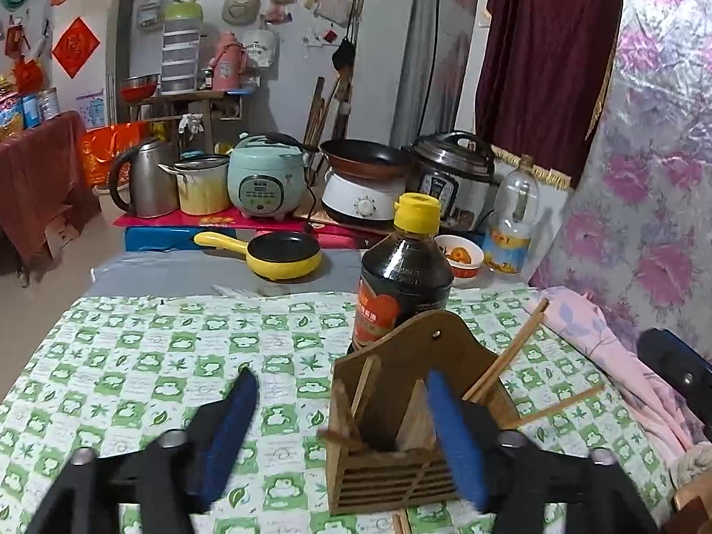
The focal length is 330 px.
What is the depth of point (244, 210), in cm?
82.6
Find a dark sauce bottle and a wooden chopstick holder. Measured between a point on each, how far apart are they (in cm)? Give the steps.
Dark sauce bottle: at (405, 278), depth ≈ 23.8 cm
Wooden chopstick holder: at (397, 441), depth ≈ 28.8 cm
Offset in the image plane ≈ 15.0 cm
Depth offset = 28.8 − 23.8 = 5.0 cm
Total distance = √(offset in the image plane² + depth offset²) = √(15.0² + 5.0²) = 15.8 cm
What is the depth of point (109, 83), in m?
1.417
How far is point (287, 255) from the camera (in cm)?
63.3
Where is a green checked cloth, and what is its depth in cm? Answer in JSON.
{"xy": [137, 354], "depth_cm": 40.7}
